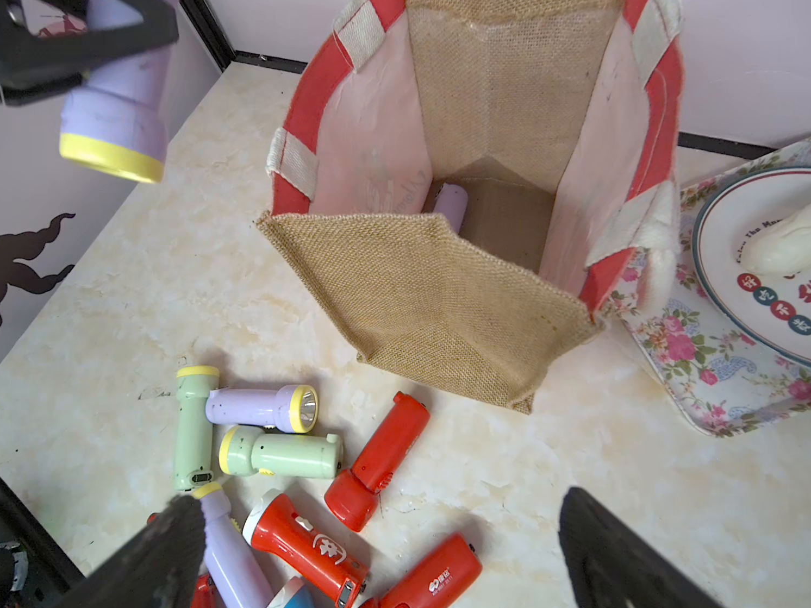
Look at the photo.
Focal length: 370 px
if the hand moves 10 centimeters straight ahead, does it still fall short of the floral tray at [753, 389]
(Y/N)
Y
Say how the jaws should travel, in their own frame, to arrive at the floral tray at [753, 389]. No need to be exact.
You'd move 33 centimeters right, 12 centimeters down and 20 centimeters forward.
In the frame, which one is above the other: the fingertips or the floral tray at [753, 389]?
The floral tray at [753, 389] appears above the fingertips in the frame.
